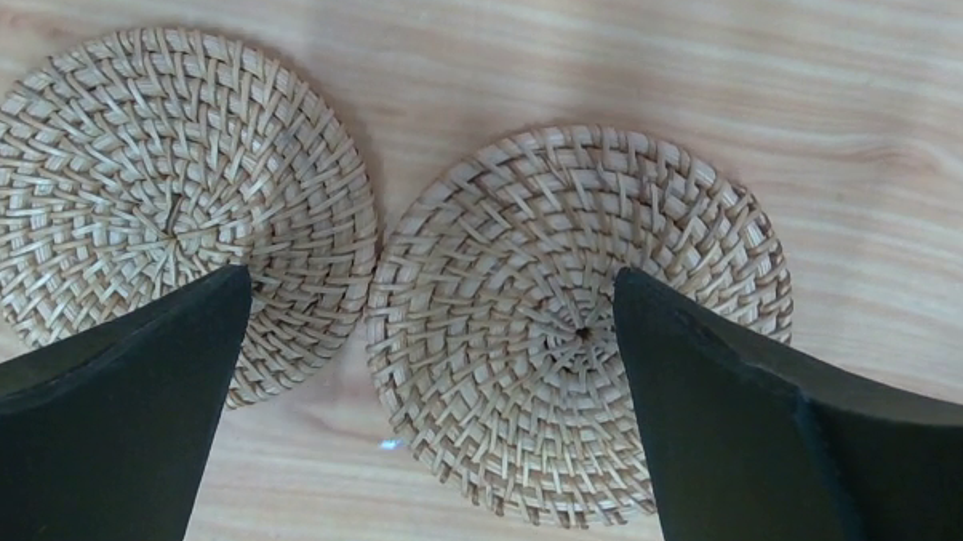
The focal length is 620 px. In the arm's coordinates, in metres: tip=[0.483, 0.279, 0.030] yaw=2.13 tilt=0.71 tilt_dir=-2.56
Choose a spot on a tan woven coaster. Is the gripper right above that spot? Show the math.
Tan woven coaster: at (495, 359)
Going straight down, the gripper lands at: (430, 278)
Error right in the image ≈ 0.016 m
Error up in the image ≈ -0.021 m
Image right, in the arm's axes = (cos(yaw), sin(yaw)) = (cos(2.13), sin(2.13)) = (-0.531, 0.848)
Image up, in the arm's axes = (-sin(yaw), cos(yaw)) = (-0.848, -0.531)
Move = error right × image right + error up × image up = 0.016 × (-0.531, 0.848) + (-0.021) × (-0.848, -0.531) = (0.009, 0.025) m
Target = tip + move = (0.483, 0.279) + (0.009, 0.025) = (0.492, 0.304) m
Length of the move = √(0.009² + 0.025²) = 0.027 m
Lined up (within 0.02 m)? 0.027 ≥ 0.02, so no
